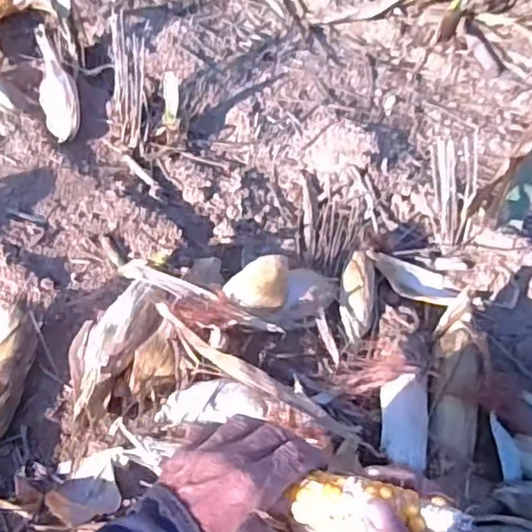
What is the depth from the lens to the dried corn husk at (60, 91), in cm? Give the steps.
Edges: (44, 25), (61, 144)
Real size across the line of sight ≈ 22.3 cm
Apparent size = √((61 - 44)² + (144 - 25)²) = 120 px
Focal length ≈ 610 px
Distance = focal length · real size / apparent size = 610 · 22.3 / 120 = 113.4 cm
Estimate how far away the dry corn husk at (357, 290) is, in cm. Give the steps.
Edges: (358, 250), (357, 340)
Real size across the line of sight ≈ 14.0 cm
Apparent size = √((358 - 357)² + (340 - 250)²) = 90 px
Distance = focal length · real size / apparent size = 610 · 14.0 / 90 = 94.9 cm
